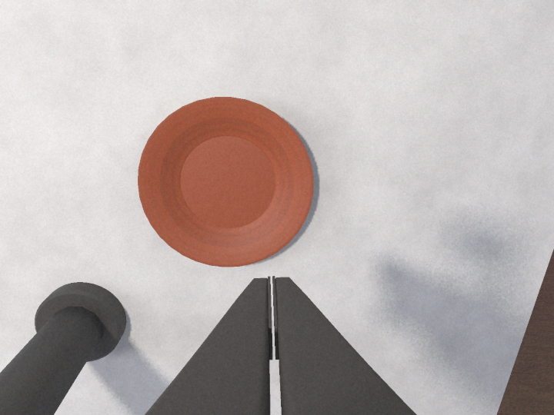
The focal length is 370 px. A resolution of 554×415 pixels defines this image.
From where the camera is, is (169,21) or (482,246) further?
(482,246)

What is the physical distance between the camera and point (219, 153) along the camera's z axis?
14.35 inches

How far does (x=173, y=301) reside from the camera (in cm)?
41.3

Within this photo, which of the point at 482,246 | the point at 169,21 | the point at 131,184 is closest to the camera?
the point at 169,21

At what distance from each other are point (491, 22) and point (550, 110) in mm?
110

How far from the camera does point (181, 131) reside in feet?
1.14

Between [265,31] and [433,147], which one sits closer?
[265,31]

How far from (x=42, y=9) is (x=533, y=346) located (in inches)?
68.53

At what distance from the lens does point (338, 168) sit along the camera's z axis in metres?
0.38

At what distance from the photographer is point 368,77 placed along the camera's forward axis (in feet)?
1.17

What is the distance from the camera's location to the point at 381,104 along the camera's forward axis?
36.3cm

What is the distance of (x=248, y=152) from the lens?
1.200 feet

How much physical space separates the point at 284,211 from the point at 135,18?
225mm

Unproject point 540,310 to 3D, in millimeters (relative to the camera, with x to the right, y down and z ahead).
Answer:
(966, 377, 1352)

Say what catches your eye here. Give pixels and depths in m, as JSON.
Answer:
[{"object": "plate", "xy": [225, 181], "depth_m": 0.373}]

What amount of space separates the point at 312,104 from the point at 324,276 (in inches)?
7.35

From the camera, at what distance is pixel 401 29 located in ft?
1.13

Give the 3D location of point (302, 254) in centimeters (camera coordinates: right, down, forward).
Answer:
(2.8, 5.2, 40.5)
